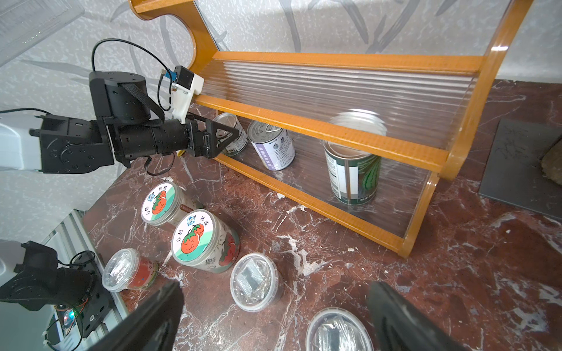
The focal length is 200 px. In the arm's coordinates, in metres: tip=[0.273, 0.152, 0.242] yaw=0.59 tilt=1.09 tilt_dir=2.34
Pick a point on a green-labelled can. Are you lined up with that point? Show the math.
Green-labelled can: at (354, 167)
Spot straight below the gripper: (324, 308)
Error right in the image ≈ 0.061 m
Error up in the image ≈ 0.135 m
Image right, in the arm's axes = (cos(yaw), sin(yaw)) = (cos(0.59), sin(0.59)) = (0.831, 0.556)
Image up, in the arm's axes = (-sin(yaw), cos(yaw)) = (-0.556, 0.831)
Move = error right × image right + error up × image up = 0.061 × (0.831, 0.556) + 0.135 × (-0.556, 0.831) = (-0.024, 0.146) m
Goal = tip + move = (0.273, 0.152) + (-0.024, 0.146) = (0.249, 0.298) m
Distance to move = √((-0.024)² + 0.146²) = 0.148 m
Lined up (within 0.02 m)? 0.148 ≥ 0.02, so no
